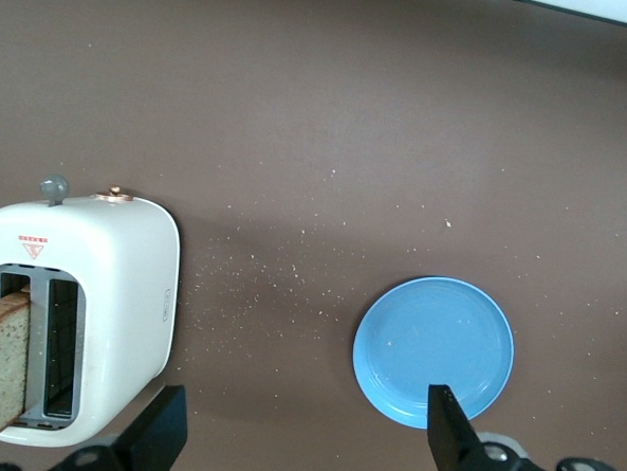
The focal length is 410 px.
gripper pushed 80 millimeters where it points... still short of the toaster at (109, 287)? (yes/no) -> Yes
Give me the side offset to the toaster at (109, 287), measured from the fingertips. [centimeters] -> left 18.5
